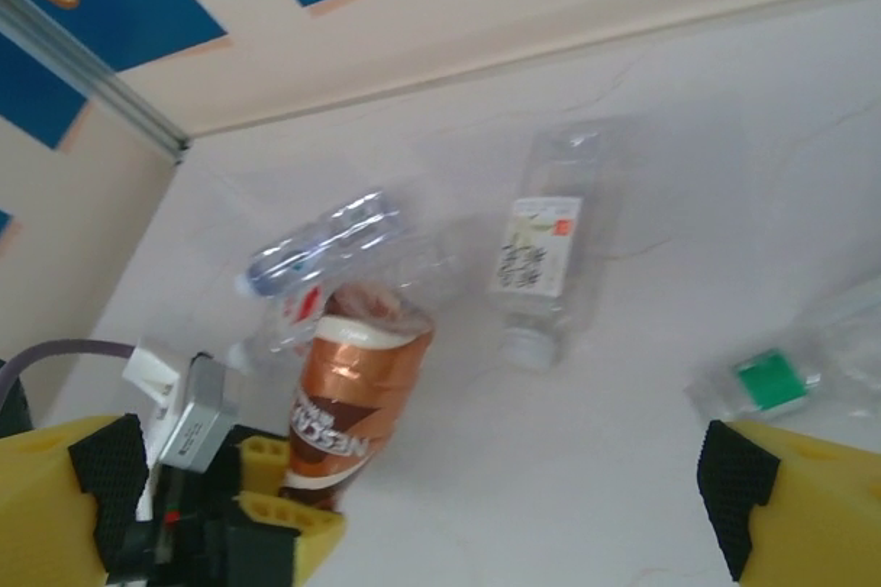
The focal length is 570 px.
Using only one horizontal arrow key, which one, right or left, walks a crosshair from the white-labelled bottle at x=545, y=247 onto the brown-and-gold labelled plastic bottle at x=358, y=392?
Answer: left
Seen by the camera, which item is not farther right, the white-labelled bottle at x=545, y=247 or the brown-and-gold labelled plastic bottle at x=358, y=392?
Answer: the brown-and-gold labelled plastic bottle
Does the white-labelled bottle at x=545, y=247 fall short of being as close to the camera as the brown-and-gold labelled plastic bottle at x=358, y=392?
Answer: yes
